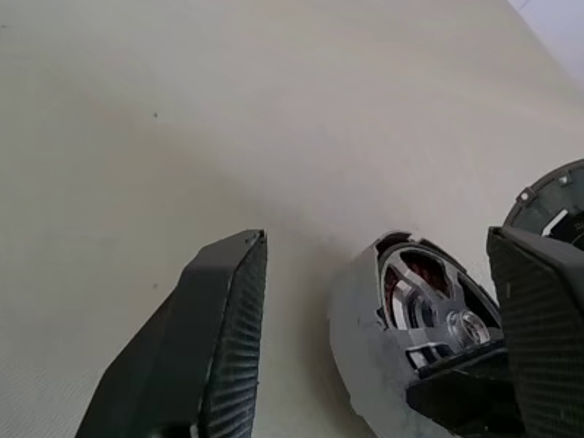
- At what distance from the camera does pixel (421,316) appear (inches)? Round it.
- 8 inches
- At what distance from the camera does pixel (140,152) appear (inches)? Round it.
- 8 inches
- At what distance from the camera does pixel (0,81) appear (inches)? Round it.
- 8 inches
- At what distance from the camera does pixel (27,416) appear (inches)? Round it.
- 6 inches
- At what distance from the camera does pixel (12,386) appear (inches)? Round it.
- 6 inches
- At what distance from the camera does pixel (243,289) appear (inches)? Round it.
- 3 inches
